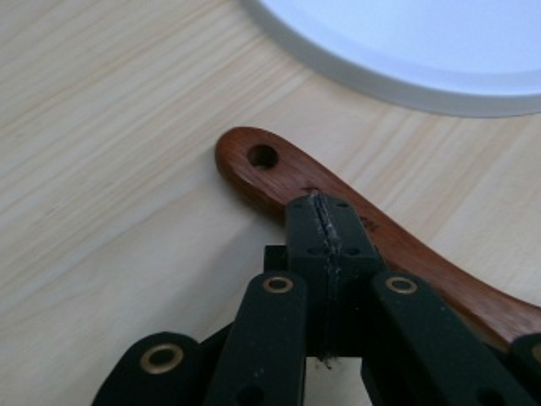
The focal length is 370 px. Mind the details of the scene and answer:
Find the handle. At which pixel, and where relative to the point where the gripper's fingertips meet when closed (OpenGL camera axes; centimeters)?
(431, 263), offset (2.8, -0.8, 1.9)

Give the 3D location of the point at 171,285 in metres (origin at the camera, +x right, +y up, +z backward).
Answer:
(-0.031, -0.025, -0.115)

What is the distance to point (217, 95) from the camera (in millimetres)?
144

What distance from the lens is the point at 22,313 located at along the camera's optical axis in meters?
0.112

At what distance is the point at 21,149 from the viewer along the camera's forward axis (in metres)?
0.134

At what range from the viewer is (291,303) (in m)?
0.066

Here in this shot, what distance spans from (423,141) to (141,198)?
0.342 feet

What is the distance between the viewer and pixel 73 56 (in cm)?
15.1

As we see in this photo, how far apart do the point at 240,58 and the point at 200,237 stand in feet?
0.254

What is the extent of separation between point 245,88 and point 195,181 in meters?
0.044

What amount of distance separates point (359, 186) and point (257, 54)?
0.070 meters

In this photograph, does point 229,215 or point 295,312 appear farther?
point 229,215

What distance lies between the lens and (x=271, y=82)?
146mm

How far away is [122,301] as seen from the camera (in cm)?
11.3

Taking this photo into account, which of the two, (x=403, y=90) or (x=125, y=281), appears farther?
(x=403, y=90)

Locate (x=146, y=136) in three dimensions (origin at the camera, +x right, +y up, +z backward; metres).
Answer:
(-0.046, 0.025, -0.136)

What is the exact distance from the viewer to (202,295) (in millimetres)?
114

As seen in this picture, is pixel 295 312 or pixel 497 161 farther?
pixel 497 161
